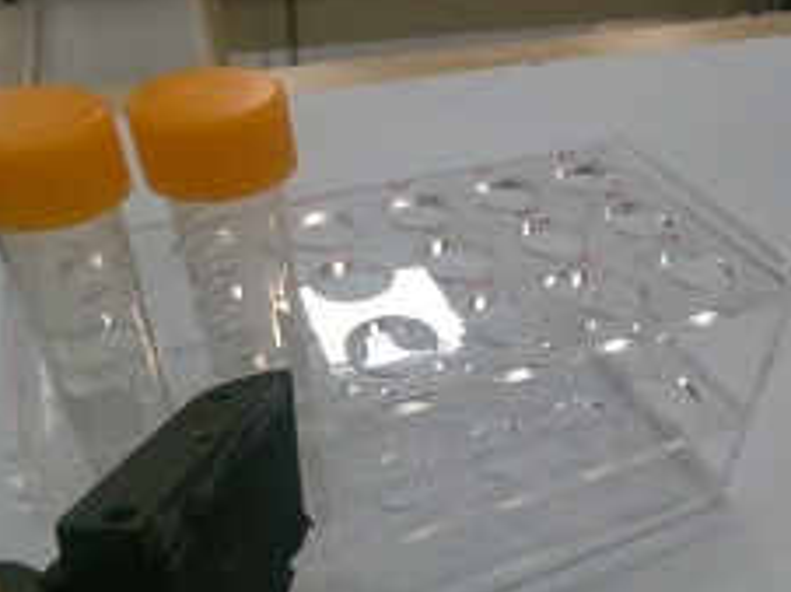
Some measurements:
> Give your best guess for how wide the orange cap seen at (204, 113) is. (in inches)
around 0.8 inches
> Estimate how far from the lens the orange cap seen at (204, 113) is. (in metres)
around 0.098 metres
